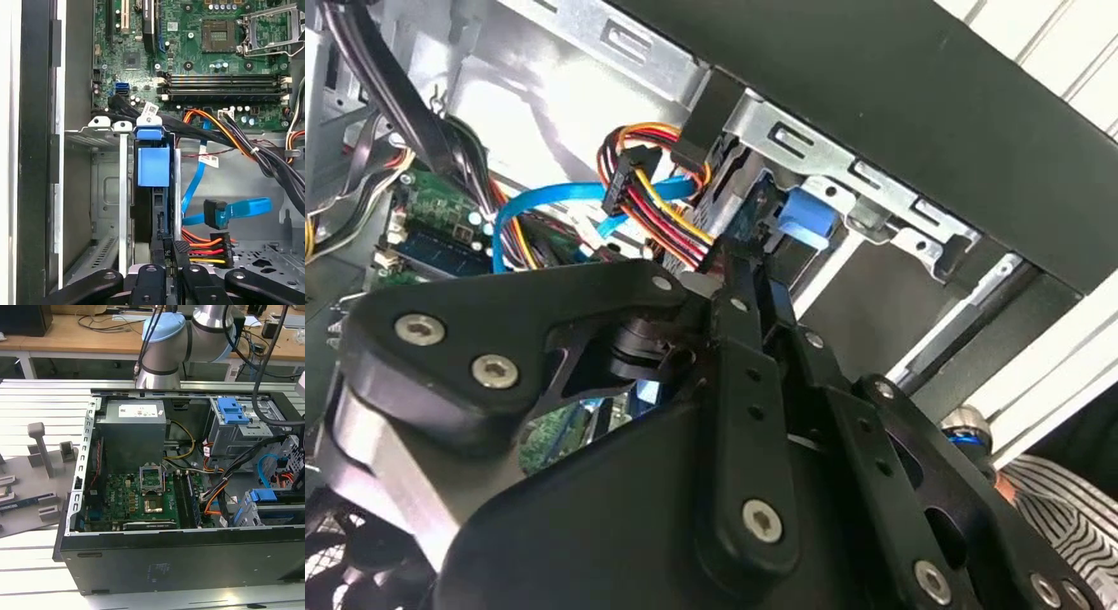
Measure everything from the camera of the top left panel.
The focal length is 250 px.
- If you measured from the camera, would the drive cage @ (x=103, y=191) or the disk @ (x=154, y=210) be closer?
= disk
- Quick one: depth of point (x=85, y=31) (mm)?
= 271
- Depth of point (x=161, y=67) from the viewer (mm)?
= 316
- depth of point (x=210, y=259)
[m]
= 0.168
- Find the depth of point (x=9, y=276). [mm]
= 329
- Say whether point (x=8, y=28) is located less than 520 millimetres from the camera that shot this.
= Yes
